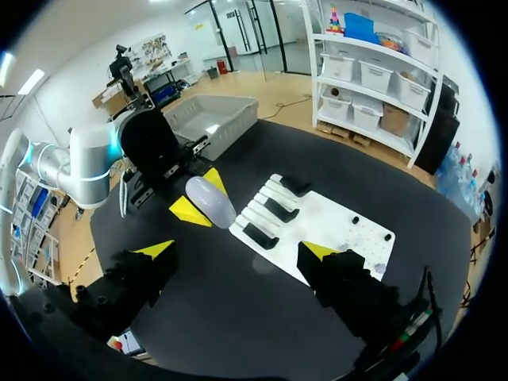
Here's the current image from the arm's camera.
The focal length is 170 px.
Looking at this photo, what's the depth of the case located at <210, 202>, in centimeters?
about 13.4 cm
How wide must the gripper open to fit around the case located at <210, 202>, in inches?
about 0.9 in
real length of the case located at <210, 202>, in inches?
about 2.2 in
